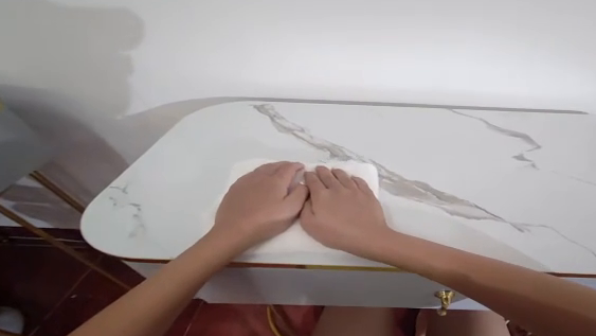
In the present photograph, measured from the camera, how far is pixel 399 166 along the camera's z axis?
452mm

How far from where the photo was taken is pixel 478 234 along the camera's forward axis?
1.087ft

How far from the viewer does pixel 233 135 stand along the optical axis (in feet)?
1.85

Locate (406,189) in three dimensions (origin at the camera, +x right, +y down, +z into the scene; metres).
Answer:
(0.135, 0.035, 0.407)

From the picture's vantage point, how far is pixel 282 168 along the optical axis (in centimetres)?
40.3

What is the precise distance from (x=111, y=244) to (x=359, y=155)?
0.31 m

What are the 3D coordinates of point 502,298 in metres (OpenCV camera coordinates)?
(0.154, 0.133, 0.223)

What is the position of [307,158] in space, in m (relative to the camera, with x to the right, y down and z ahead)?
(0.016, -0.018, 0.494)

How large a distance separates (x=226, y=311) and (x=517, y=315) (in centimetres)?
119.6

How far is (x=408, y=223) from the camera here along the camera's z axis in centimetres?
36.3

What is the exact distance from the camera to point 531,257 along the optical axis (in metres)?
0.30

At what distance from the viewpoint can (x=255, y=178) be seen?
1.290 feet

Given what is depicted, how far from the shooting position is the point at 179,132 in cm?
59.2

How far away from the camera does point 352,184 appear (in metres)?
0.38
